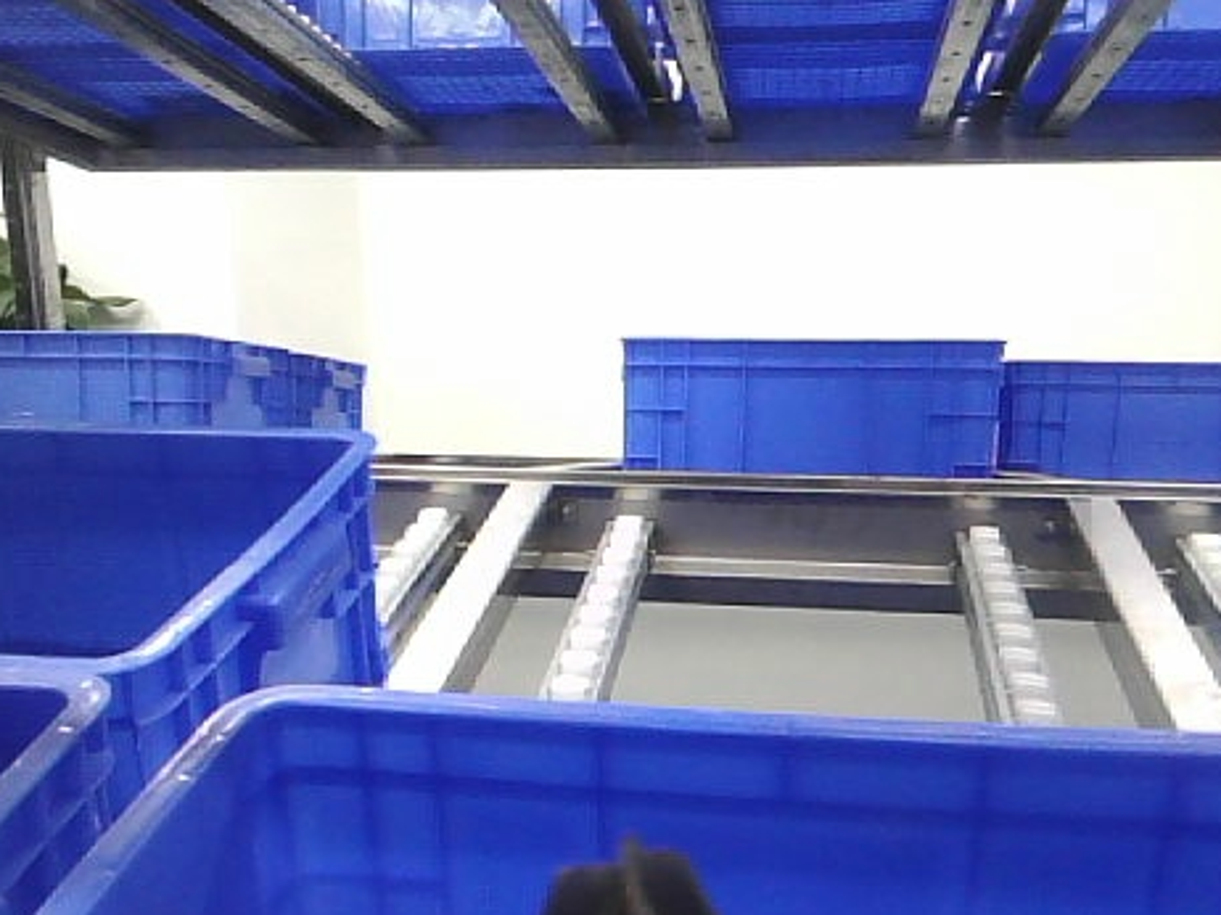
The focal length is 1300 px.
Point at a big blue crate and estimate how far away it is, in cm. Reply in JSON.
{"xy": [706, 405], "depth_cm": 151.9}
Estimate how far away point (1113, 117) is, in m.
1.970
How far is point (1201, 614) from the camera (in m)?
1.003
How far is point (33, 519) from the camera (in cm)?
87.5
